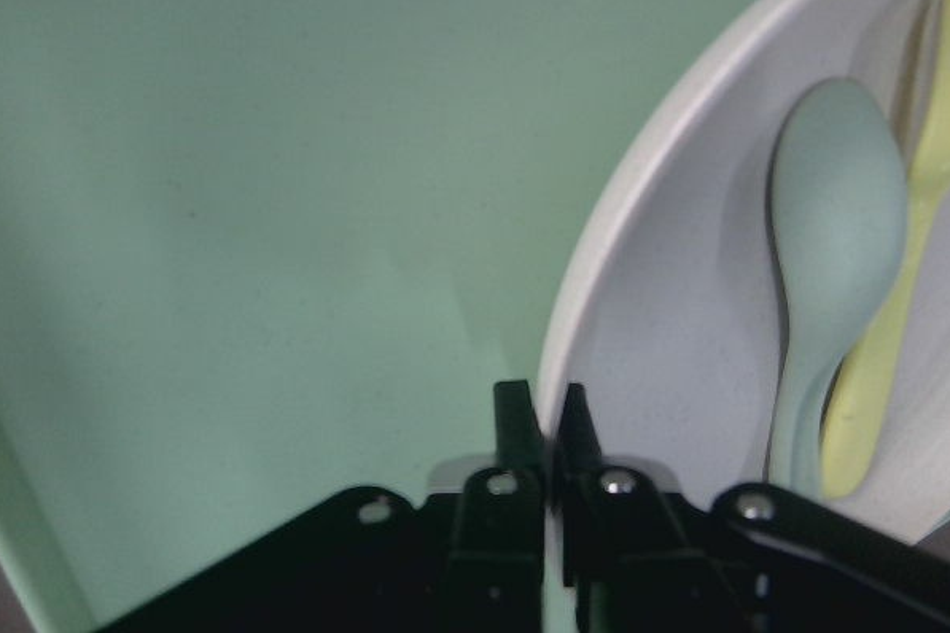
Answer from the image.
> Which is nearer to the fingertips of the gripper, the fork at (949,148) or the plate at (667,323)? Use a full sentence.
Of the fork at (949,148) and the plate at (667,323), the one the claw is nearest to is the plate.
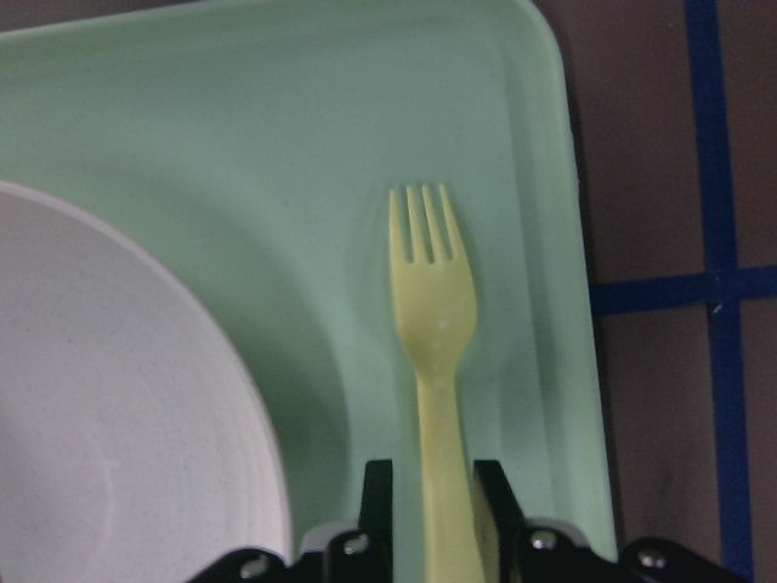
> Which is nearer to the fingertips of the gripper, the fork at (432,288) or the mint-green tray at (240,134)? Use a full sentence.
Of the fork at (432,288) and the mint-green tray at (240,134), the one the claw is nearest to is the fork.
